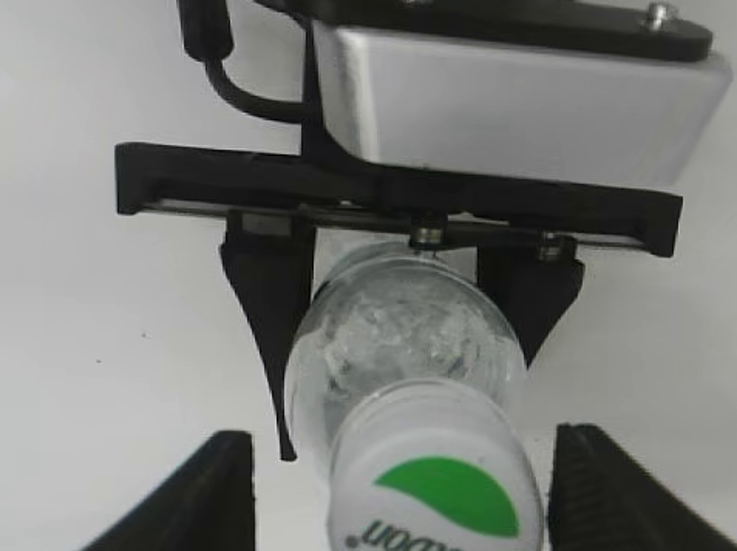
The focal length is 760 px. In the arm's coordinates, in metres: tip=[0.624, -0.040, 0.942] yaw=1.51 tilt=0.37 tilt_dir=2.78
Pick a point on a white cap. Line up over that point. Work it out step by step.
White cap: at (436, 516)
Spot straight below the gripper: (407, 484)
Gap right in the picture ≈ 0.001 m
Gap up in the picture ≈ 0.002 m
Picture right, in the arm's axes = (cos(yaw), sin(yaw)) = (cos(1.51), sin(1.51)) = (0.061, 0.998)
Picture up, in the arm's axes = (-sin(yaw), cos(yaw)) = (-0.998, 0.061)
Move = gap right × picture right + gap up × picture up = 0.001 × (0.061, 0.998) + 0.002 × (-0.998, 0.061) = (-0.002, 0.001) m
Target = tip + move = (0.624, -0.040) + (-0.002, 0.001) = (0.622, -0.039) m
Distance to move = √((-0.002)² + 0.001²) = 0.002 m
Lined up before the move (within 0.02 m)? 0.002 < 0.02, so yes
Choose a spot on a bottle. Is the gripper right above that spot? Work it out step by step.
Bottle: at (422, 383)
Spot straight below the gripper: (407, 484)
Gap right in the picture ≈ 0.001 m
Gap up in the picture ≈ 0.017 m
Picture right, in the arm's axes = (cos(yaw), sin(yaw)) = (cos(1.51), sin(1.51)) = (0.061, 0.998)
Picture up, in the arm's axes = (-sin(yaw), cos(yaw)) = (-0.998, 0.061)
Move = gap right × picture right + gap up × picture up = 0.001 × (0.061, 0.998) + 0.017 × (-0.998, 0.061) = (-0.017, 0.002) m
Target = tip + move = (0.624, -0.040) + (-0.017, 0.002) = (0.607, -0.038) m
Distance to move = √((-0.017)² + 0.002²) = 0.017 m
Lined up (within 0.02 m)? 0.017 < 0.02, so yes
